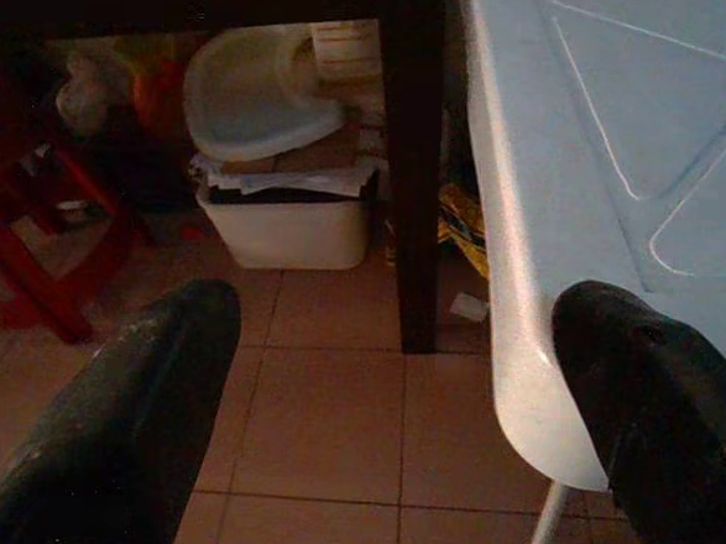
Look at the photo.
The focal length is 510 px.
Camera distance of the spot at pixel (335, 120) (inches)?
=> About 36.7 inches
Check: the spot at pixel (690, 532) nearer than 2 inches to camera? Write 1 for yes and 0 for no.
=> 0
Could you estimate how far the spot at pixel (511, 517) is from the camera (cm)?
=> About 74.5 centimetres
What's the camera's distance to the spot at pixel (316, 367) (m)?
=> About 0.930 metres
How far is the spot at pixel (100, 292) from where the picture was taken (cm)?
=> About 100.9 centimetres
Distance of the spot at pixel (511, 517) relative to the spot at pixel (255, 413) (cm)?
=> About 45.2 centimetres
